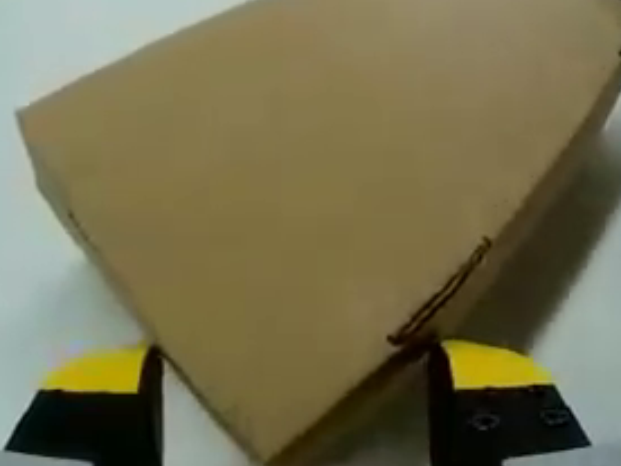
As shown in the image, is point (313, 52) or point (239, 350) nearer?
point (239, 350)

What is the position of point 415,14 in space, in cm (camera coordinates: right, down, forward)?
(4.7, -9.4, 19.0)

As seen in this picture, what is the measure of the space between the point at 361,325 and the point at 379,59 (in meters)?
0.106

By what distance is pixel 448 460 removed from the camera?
0.074 metres

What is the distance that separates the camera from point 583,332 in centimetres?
19.9

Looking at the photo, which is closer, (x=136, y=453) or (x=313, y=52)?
(x=136, y=453)

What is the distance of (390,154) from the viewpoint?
0.454ft

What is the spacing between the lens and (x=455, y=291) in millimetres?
115

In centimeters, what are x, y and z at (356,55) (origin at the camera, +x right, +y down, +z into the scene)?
(1.8, -6.6, 16.9)

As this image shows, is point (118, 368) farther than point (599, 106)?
No

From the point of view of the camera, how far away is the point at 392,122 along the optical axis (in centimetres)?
14.7

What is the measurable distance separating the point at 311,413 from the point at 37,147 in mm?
124

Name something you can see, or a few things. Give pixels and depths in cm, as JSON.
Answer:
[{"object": "closed shoe box", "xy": [338, 165], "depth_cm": 13.5}]

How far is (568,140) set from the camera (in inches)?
5.76

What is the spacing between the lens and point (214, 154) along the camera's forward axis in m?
0.137

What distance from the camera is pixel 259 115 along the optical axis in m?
0.147

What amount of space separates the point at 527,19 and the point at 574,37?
0.025m

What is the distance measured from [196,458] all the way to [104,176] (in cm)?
11.5
